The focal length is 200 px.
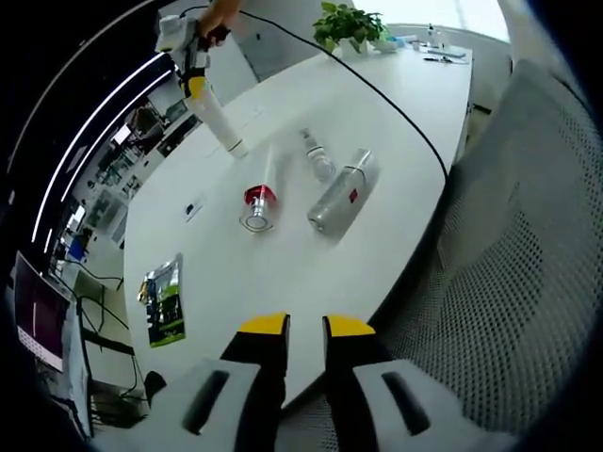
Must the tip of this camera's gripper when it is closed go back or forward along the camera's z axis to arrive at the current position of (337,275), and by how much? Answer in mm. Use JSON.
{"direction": "forward", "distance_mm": 69}

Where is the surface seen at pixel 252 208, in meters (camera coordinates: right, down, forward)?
(-0.069, -0.023, 0.251)

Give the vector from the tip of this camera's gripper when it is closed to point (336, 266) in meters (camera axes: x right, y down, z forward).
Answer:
(0.035, -0.009, 0.075)

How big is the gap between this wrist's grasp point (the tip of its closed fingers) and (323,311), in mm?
66

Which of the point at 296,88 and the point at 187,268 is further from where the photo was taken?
the point at 296,88

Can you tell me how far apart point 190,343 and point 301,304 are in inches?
6.79

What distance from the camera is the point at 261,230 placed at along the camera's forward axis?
0.861 ft

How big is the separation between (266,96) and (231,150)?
19.02 inches

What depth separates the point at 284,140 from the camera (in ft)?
1.255

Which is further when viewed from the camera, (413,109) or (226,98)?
(226,98)

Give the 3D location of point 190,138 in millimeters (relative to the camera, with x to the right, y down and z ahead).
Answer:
(-572, -439, 808)

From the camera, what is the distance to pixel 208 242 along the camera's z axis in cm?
29.5

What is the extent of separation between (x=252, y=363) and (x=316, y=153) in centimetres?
26.4

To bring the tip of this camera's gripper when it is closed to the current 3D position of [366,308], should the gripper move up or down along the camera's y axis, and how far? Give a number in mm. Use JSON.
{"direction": "down", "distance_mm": 24}

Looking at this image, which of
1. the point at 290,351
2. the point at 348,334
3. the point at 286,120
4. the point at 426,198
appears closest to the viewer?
the point at 348,334

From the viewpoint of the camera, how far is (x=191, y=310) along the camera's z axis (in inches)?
9.20

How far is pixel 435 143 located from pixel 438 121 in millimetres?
82

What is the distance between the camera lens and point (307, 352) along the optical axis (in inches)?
6.31

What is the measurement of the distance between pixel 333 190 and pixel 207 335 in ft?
0.776

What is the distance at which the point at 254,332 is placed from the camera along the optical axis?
0.279 ft

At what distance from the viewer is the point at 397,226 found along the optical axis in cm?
19.7

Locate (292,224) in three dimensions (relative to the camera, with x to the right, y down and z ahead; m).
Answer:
(-0.016, -0.003, 0.250)

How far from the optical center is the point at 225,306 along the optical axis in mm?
219

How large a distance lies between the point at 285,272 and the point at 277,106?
541mm

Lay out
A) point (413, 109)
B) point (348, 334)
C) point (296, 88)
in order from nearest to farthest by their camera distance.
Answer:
point (348, 334)
point (413, 109)
point (296, 88)

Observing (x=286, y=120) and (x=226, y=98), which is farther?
(x=226, y=98)

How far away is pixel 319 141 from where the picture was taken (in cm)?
33.5
